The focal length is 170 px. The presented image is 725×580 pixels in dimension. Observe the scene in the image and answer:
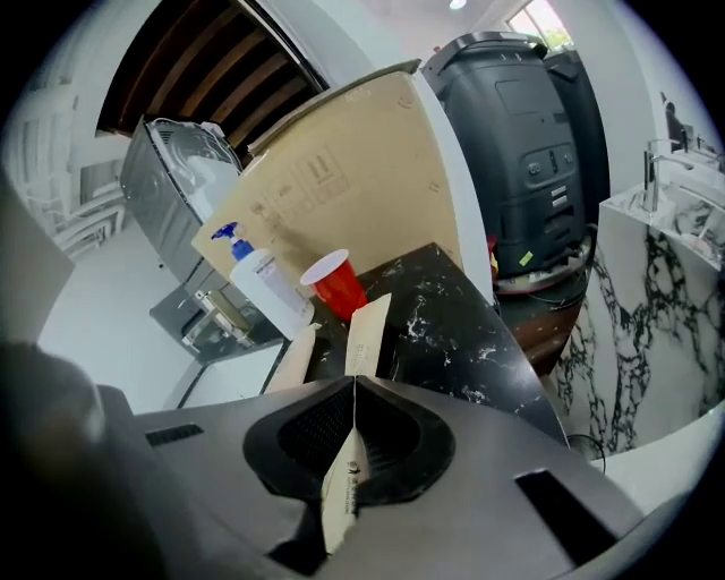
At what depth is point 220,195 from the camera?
59.6cm

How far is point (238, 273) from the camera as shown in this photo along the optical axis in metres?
0.212

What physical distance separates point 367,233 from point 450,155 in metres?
0.326

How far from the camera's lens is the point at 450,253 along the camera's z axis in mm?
293

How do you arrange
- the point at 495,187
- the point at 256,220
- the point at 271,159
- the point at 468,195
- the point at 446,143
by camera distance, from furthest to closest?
1. the point at 495,187
2. the point at 468,195
3. the point at 446,143
4. the point at 256,220
5. the point at 271,159

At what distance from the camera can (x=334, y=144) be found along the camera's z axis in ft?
0.592

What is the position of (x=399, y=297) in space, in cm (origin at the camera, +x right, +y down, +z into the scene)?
(4.8, 1.0, 22.1)

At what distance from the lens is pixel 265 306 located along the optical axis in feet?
0.764

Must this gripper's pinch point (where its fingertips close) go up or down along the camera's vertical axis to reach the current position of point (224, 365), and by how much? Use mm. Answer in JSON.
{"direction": "down", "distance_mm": 141}

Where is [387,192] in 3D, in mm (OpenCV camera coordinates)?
(37, -141, 226)

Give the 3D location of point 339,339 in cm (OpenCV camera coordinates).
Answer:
(-3.0, 6.5, 21.7)

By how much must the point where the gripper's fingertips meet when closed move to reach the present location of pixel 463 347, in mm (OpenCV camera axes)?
(94, -3, 25)

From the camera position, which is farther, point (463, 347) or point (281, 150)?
point (281, 150)

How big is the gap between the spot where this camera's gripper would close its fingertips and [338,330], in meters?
0.127

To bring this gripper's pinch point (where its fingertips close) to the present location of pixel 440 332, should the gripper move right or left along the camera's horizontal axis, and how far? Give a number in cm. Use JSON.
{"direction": "right", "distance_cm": 8.2}

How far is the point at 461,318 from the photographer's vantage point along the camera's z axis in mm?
151

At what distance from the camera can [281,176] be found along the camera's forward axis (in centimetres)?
20.5

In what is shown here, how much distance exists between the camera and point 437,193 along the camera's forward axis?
8.88 inches

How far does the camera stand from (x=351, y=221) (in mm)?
256

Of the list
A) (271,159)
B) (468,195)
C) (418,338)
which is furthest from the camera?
(468,195)

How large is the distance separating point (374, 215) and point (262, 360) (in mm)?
321

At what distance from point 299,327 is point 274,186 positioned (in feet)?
0.716

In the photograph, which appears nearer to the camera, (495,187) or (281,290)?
(281,290)

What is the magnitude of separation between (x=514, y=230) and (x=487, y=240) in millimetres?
117

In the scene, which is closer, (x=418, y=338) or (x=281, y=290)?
(x=418, y=338)

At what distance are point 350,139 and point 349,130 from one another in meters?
0.012

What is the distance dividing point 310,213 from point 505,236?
713 millimetres
